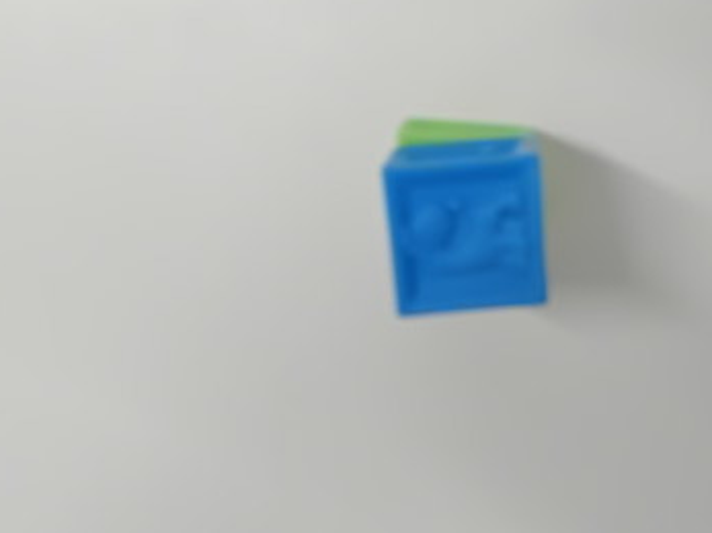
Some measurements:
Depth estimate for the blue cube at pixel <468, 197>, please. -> 36 cm
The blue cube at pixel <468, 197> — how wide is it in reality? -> 5 cm
